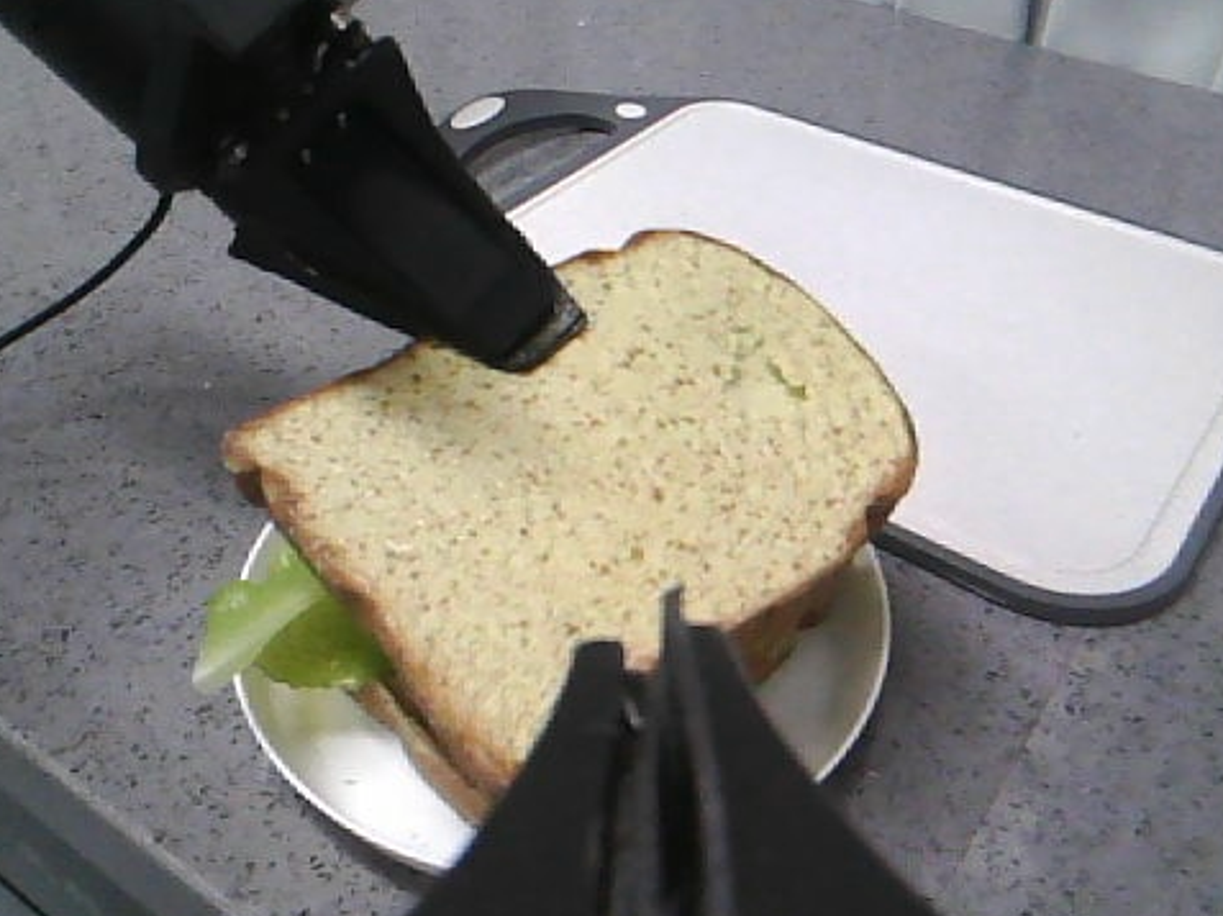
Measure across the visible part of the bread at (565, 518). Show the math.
Real span ≈ 13.6 cm
Opposite edges: (363, 619), (875, 365)
Span in pixels = √((875 − 363)² + (619 − 365)²) = 572 px
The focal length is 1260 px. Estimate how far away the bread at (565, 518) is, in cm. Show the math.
Depth = focal length × real span ÷ span in pixels = 1260 × 13.6 ÷ 572 = 30.0 cm
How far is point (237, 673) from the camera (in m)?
0.304
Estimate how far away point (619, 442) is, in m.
0.303
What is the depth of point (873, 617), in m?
0.354
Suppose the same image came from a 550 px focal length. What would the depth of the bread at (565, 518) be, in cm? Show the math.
Depth = focal length × real span ÷ span in pixels = 550 × 13.6 ÷ 572 = 13.1 cm
